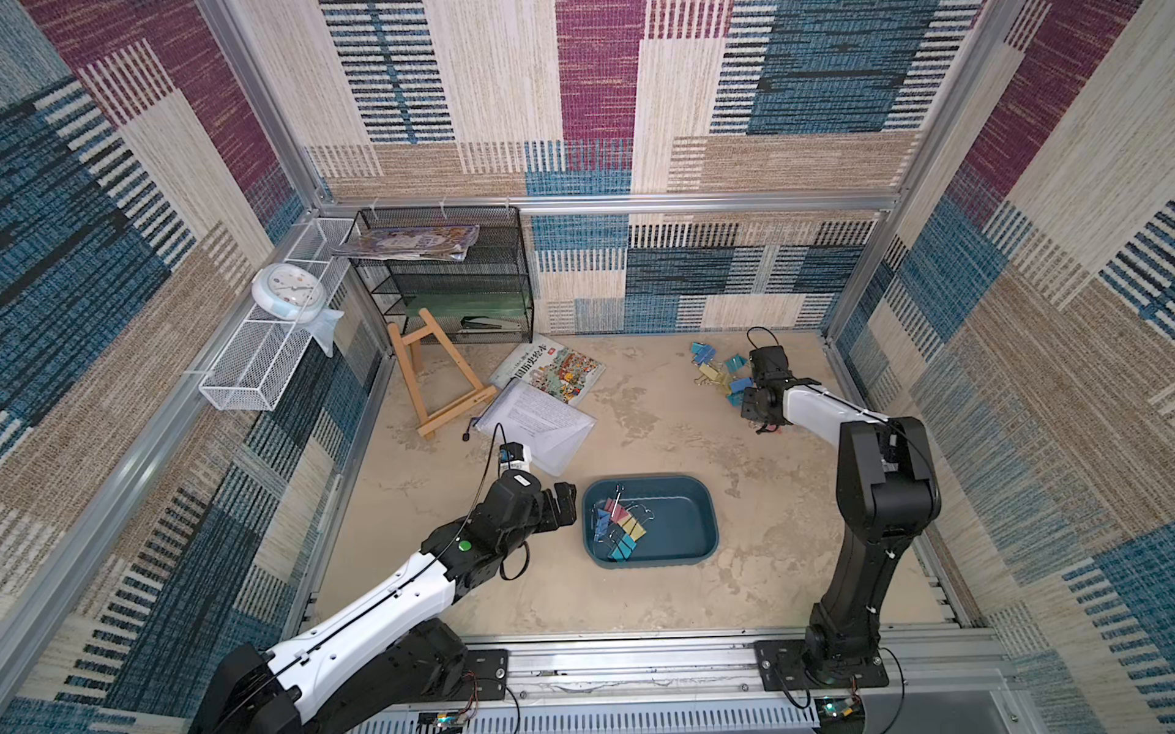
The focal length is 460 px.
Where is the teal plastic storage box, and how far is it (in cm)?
(688, 536), 89.3 cm
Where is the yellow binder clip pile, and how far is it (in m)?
(708, 375), 1.133 m
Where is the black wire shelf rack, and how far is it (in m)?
(489, 289), 1.139 m
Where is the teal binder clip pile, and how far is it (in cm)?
(737, 361), 110.6 cm
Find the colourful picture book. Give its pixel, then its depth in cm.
(567, 373), 113.9 cm
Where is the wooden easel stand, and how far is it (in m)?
(482, 394), 1.050 m
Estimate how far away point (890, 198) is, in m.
0.958
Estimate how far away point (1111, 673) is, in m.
0.607
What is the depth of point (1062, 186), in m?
0.644
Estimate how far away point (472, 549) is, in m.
0.576
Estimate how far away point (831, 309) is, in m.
1.206
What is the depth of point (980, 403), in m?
0.796
